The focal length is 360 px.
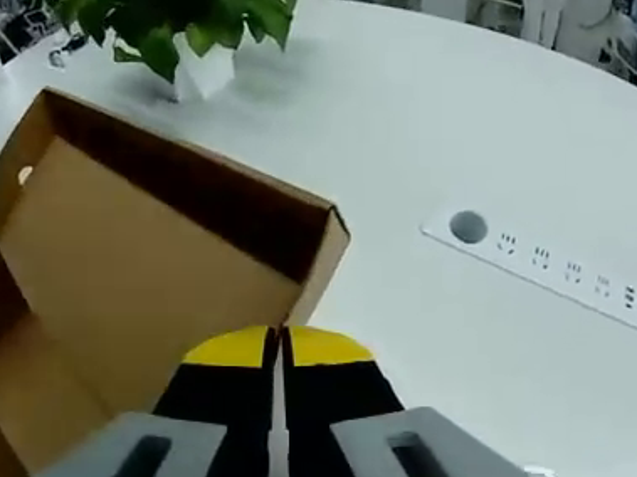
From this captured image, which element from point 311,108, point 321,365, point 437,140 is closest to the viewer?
point 321,365

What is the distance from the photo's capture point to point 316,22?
2.236 ft

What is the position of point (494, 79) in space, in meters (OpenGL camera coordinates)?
(0.310, 0.251, -0.506)

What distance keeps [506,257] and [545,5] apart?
2.398 meters

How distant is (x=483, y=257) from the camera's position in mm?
320

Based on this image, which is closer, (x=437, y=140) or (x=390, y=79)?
(x=437, y=140)

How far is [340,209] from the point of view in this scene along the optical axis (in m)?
0.366

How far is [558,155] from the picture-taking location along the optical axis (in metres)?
0.393

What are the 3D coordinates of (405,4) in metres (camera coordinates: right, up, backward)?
(0.921, 2.199, -2.805)

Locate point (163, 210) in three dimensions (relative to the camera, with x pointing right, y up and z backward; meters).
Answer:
(-0.090, 0.014, -0.193)

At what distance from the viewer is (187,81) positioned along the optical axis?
48.0 centimetres

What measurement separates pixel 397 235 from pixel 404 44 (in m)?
0.448

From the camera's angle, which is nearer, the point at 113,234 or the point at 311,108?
the point at 113,234

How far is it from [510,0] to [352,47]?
2.339m

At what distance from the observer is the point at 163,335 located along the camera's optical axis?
0.164 m

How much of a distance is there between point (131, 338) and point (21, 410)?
22.9 centimetres

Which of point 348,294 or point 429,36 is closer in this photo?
point 348,294

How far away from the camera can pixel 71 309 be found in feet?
0.591

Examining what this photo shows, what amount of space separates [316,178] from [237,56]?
14.93 inches

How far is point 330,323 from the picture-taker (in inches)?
11.61

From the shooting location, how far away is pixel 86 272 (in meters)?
0.189

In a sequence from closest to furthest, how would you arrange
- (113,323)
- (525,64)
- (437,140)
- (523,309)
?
1. (113,323)
2. (523,309)
3. (437,140)
4. (525,64)

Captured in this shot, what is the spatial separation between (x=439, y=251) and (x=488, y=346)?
0.105m
